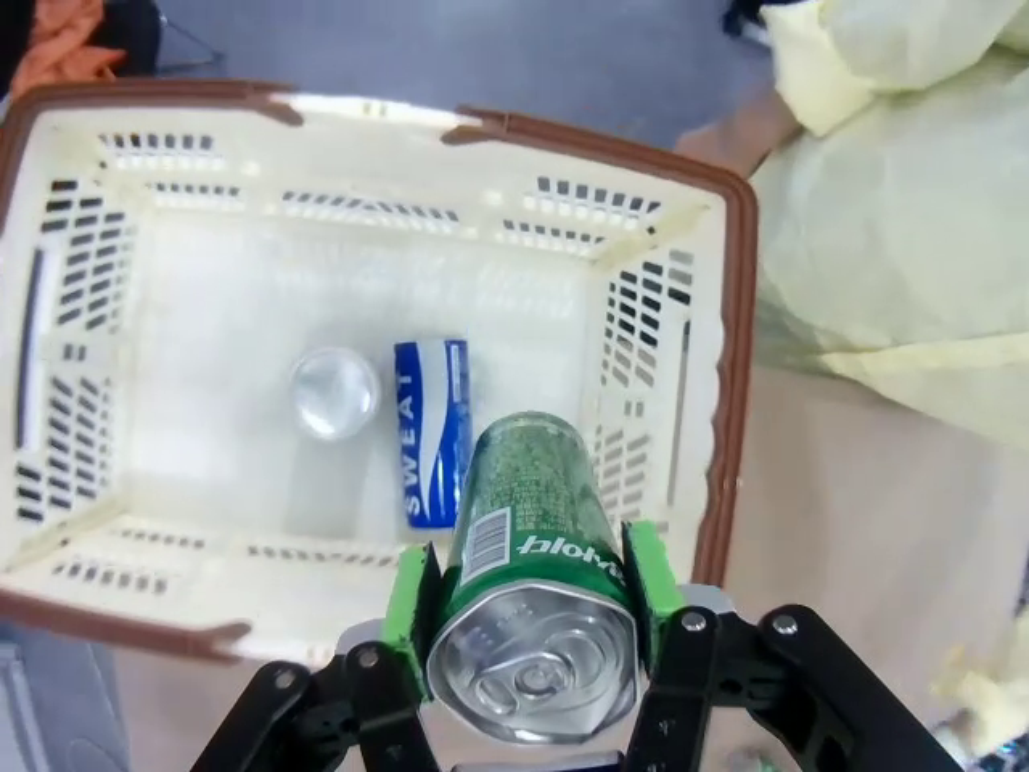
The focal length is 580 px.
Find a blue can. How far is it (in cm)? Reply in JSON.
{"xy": [431, 428], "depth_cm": 39.1}
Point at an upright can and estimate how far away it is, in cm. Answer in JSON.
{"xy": [335, 391], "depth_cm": 39.6}
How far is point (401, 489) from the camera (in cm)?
42.9
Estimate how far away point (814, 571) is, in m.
0.575
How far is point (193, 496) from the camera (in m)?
0.384
